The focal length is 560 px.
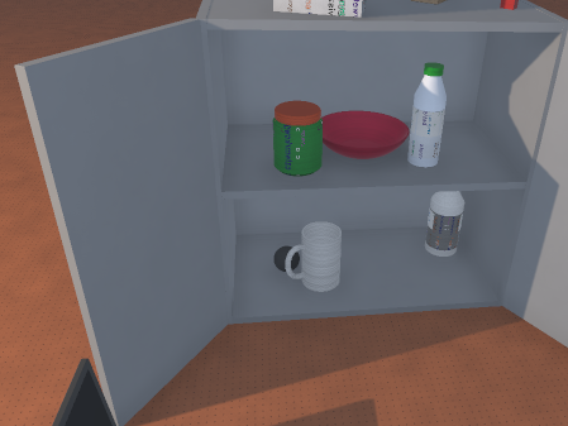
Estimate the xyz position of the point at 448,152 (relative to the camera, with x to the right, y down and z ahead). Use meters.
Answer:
(0.285, -0.106, 0.944)

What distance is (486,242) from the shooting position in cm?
102.3

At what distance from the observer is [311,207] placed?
3.787 ft

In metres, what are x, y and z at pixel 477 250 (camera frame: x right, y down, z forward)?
(0.382, 0.075, 1.069)

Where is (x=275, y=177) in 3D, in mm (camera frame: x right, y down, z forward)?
(-12, -55, 871)

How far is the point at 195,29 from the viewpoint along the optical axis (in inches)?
27.70

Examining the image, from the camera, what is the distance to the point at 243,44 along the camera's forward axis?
97.8cm

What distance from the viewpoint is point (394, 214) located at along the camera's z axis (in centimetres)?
117.2

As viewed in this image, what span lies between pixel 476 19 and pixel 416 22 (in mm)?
87

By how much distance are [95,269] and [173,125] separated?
19.7 cm

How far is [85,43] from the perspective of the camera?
249.7 cm

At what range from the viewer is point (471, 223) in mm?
1098

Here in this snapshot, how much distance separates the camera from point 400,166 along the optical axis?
2.952 ft

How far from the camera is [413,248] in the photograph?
1123 mm
